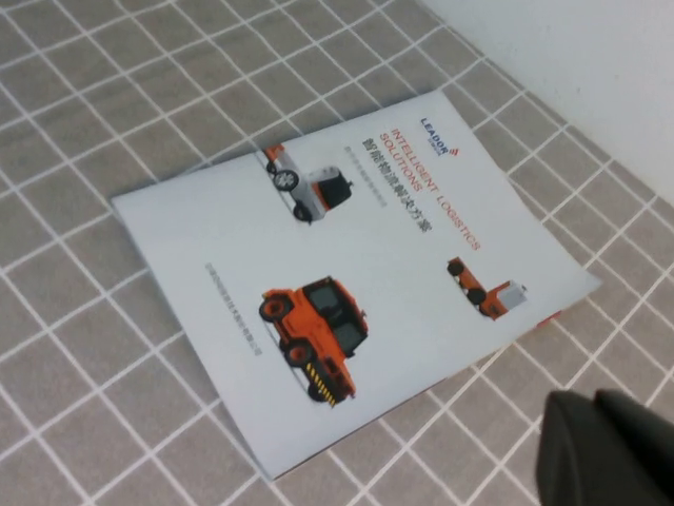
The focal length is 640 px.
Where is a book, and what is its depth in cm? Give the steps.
Position in the image: (338, 268)
Opposite edges: (295, 139), (434, 383)
Apparent size = sqrt((434 - 295)**2 + (383 - 139)**2) = 281 px
Actual size ~ 21.1 cm
Depth = focal length * actual size / apparent size = 640 * 21.1 / 281 = 48.1 cm
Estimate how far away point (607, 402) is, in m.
0.109
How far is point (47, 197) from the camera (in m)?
0.424
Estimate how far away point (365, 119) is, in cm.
52.2
